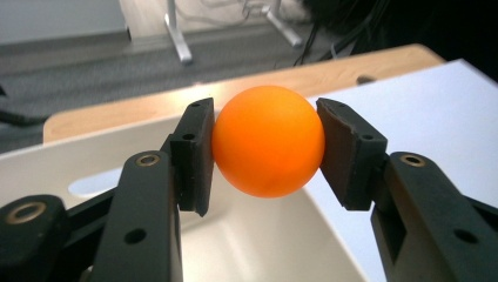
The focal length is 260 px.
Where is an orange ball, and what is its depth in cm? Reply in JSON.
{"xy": [268, 136], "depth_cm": 9.4}
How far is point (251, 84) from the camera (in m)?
0.458
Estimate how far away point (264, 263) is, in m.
0.231
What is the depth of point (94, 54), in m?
1.437
